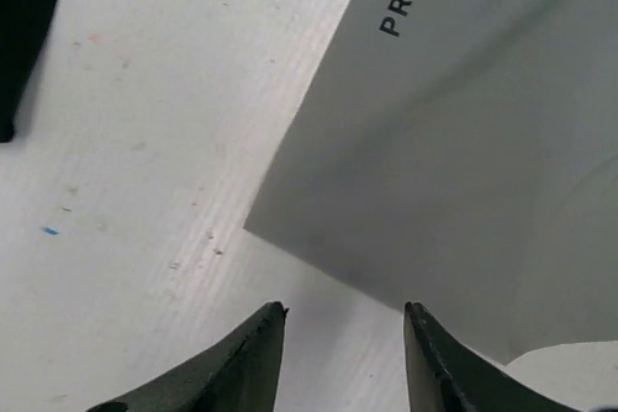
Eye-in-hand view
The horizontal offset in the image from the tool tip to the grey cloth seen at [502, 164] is 61 millimeters to the right.
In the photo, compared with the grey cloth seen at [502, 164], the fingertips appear lower.
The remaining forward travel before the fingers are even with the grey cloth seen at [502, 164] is 67 millimeters.
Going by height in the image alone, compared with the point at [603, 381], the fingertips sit higher.
